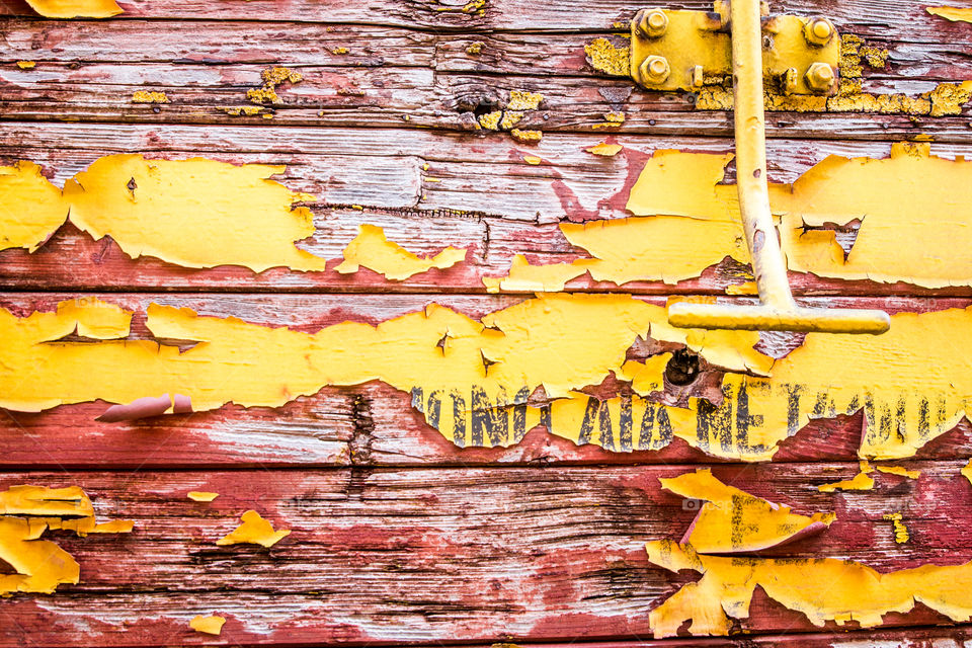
**What's the depth of the curled paint chip at (x=738, y=517) in this frame? (in centimetres) No need to be exact.**
42 centimeters

**Figure out the length of the curled paint chip at (x=738, y=517). (in centimetres) No need to be exact.**
10 centimeters

